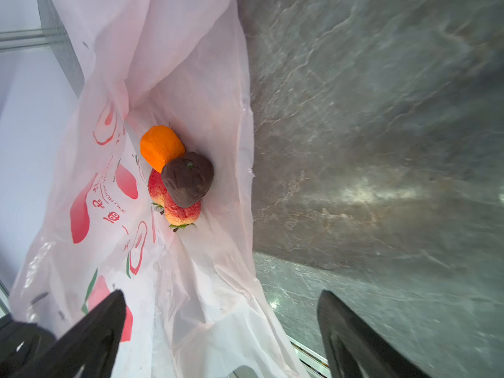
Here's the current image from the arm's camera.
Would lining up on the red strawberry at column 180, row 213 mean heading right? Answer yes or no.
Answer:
No
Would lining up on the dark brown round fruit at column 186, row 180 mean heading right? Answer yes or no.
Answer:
No
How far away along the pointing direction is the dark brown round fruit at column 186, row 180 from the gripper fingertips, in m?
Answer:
0.147 meters
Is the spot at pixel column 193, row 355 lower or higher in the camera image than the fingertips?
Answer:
Lower
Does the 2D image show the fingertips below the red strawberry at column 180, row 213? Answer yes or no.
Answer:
Yes
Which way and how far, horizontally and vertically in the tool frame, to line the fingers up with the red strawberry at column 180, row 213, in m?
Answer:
0.048 meters left, 0.065 meters down
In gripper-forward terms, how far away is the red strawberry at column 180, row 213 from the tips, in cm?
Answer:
16.1 centimeters
